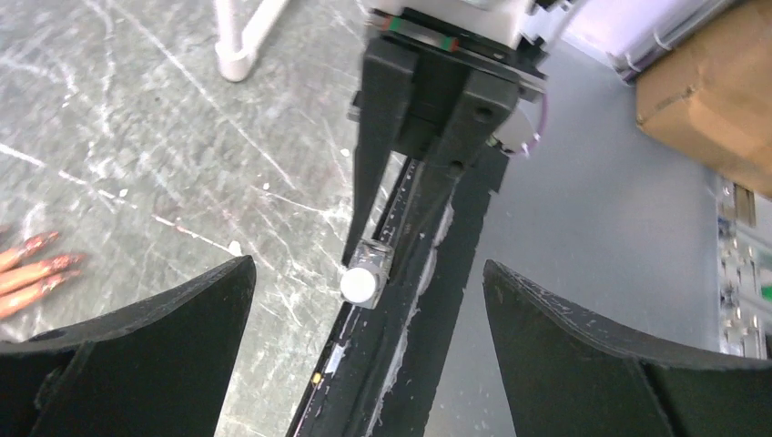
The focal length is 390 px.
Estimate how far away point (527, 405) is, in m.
0.103
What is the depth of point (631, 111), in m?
0.674
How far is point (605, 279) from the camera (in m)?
0.531
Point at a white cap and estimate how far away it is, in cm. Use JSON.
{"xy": [358, 281], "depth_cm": 19.8}
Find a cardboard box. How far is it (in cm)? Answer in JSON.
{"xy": [705, 86], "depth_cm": 56.3}
